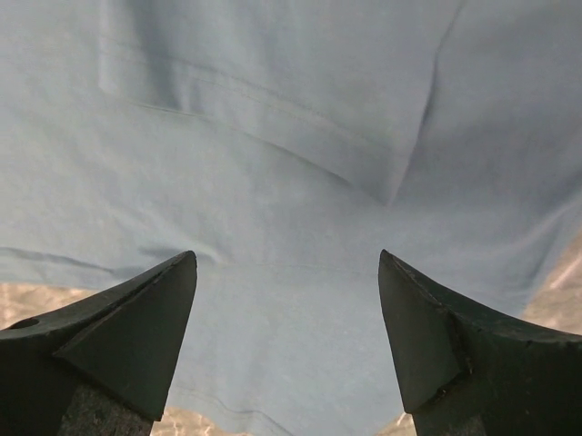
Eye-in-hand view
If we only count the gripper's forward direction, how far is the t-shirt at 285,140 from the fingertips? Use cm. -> roughly 7.0 cm
